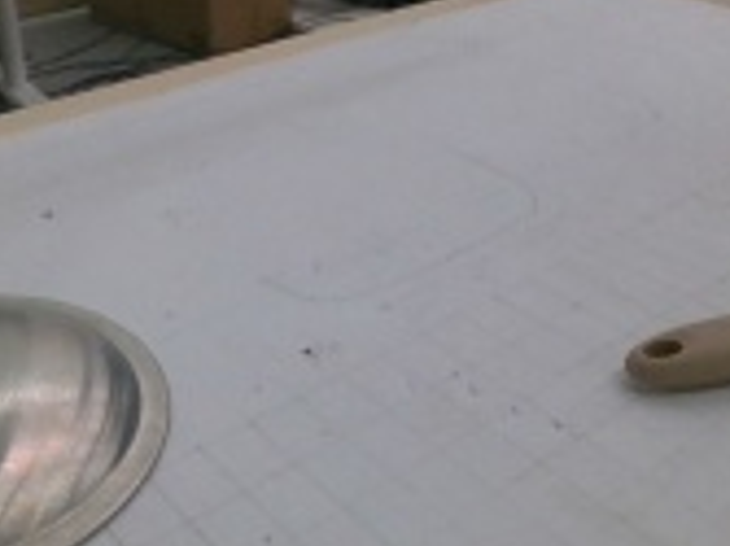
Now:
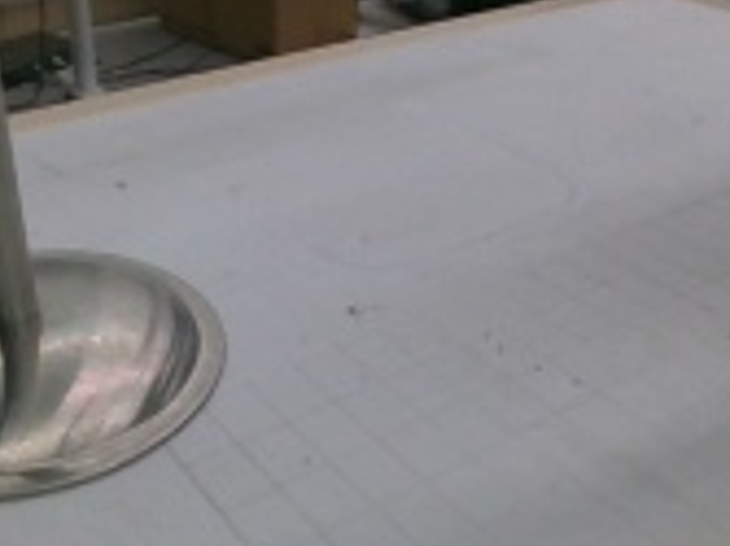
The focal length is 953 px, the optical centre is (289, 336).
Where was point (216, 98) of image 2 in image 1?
[148, 110]
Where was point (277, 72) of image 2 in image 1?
[210, 76]
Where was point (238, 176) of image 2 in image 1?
[175, 199]
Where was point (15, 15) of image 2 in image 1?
out of view
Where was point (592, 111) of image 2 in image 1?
[547, 109]
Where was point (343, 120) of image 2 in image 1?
[285, 129]
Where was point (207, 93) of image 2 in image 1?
[139, 105]
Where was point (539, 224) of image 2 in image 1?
[503, 241]
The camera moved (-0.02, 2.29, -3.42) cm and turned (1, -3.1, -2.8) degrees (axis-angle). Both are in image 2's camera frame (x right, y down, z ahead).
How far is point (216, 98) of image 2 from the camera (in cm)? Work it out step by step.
Same point in image 1: (148, 110)
Lens distortion: small
Corrected for the turn = (148, 110) rotated by (-1, 3.1, 2.8) degrees = (211, 124)
Shift in y = 124 − 98 = 26 px
Pixels from centre = 124 − 336 = -212 px
Depth = (focal length × move down − pixels from centre × move ahead) ÷ shift = (953 × 2.29 − (-212) × (-3.42)) ÷ 26 = (2182.37 − 725.04) ÷ 26 = 1457.33 ÷ 26 = 56.1 cm
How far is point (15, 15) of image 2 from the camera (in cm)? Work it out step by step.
Same point in image 1: out of view, so can't triangulate
Depth by eye ≈ 232.2 cm
